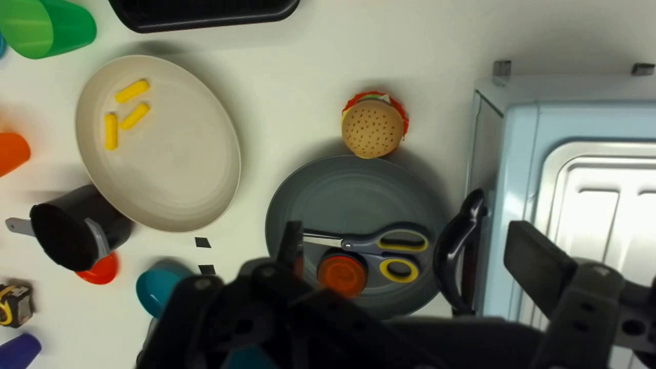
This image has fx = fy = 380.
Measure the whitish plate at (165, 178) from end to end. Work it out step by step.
Physical size ≈ 24.6 cm
Edge pixels: (91, 77), (225, 211)
Apparent size = √((225 - 91)² + (211 - 77)²) = 190 px
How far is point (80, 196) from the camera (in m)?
0.543
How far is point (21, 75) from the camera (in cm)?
55.1
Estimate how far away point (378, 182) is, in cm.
48.2
